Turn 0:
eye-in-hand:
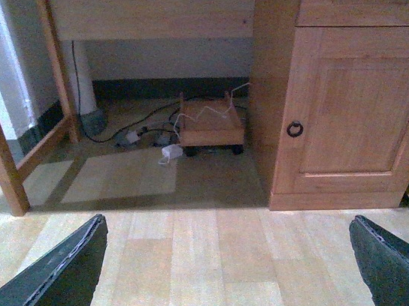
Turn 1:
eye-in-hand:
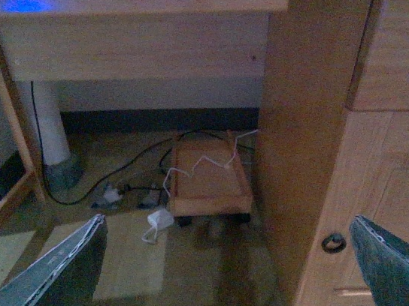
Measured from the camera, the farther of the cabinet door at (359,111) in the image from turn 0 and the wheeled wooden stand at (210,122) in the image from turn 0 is the wheeled wooden stand.
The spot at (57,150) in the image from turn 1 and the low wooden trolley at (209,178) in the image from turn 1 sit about 20.5 inches from each other.
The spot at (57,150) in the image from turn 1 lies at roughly 39.4 inches from the camera.
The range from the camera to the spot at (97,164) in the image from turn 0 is 45.2 inches.
